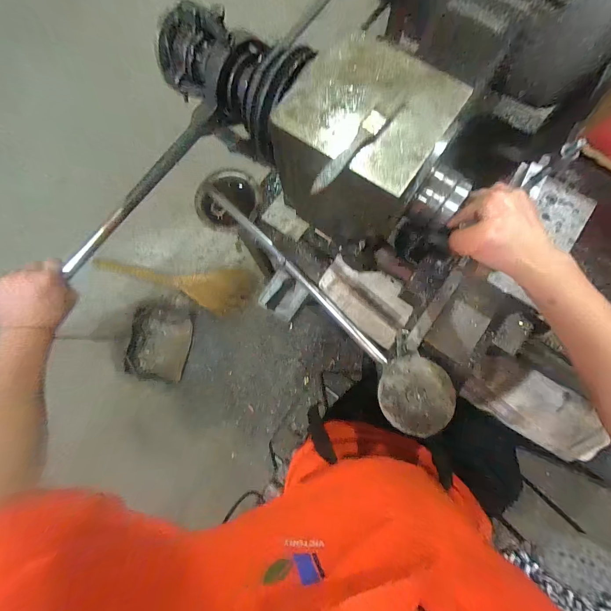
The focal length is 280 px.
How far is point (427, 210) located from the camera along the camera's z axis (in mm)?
356

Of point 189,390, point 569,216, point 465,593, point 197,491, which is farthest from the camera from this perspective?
point 189,390

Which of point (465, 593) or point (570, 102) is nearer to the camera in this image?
point (465, 593)

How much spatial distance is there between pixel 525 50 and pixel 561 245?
320 millimetres

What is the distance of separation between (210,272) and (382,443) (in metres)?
1.140

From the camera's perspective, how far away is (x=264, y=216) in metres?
0.634

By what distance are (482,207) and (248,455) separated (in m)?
1.239

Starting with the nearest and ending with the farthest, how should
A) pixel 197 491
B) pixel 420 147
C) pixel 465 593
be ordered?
pixel 465 593, pixel 420 147, pixel 197 491

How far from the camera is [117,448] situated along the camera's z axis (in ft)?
3.842

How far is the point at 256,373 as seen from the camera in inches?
51.51

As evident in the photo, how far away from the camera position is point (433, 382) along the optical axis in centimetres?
38.2

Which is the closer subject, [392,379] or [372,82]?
[372,82]

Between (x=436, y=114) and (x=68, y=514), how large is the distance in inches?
19.86

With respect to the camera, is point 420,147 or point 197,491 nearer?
point 420,147

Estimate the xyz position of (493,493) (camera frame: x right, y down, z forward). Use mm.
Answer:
(345, 345, 516)

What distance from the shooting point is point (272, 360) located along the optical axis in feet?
4.313

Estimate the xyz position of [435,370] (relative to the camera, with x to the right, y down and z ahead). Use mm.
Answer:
(178, 89, 385)

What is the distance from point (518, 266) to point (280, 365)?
1122mm

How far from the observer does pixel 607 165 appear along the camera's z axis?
41.6 centimetres

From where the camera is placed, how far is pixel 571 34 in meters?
0.395

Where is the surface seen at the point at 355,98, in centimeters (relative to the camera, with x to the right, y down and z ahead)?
(5.6, -23.3, 31.7)

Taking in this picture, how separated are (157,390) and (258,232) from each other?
115.9 cm

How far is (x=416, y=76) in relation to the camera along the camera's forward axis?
31.8 cm
